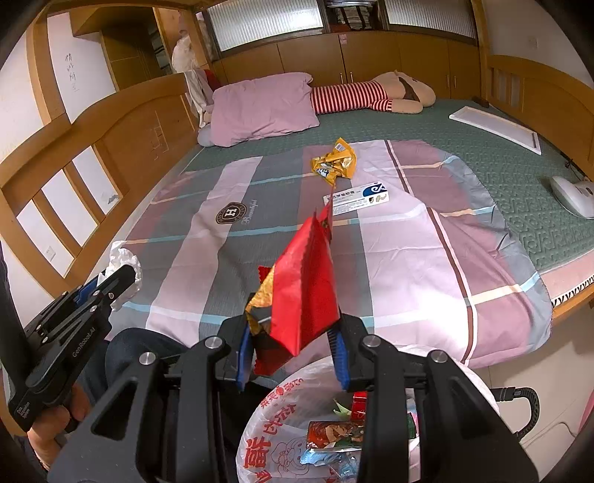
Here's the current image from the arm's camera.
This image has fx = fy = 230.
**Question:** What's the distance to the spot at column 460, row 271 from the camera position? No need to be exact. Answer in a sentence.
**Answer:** From the viewpoint of this photo, the spot at column 460, row 271 is 0.29 m away.

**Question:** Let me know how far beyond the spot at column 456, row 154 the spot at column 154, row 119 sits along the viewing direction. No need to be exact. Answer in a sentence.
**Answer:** The spot at column 154, row 119 sits deeper in the scene than the spot at column 456, row 154, by 0.20 m.

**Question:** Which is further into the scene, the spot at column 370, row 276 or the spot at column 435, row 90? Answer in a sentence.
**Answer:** Checking the spot at column 370, row 276 against the spot at column 435, row 90, the farther from the camera turns out to be the spot at column 435, row 90.

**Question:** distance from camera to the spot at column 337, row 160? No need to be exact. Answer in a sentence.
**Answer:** From the lens, the spot at column 337, row 160 is about 0.52 m away.

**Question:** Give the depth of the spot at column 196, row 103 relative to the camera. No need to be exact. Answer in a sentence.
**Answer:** In camera coordinates, the spot at column 196, row 103 has a depth of 1.02 m.

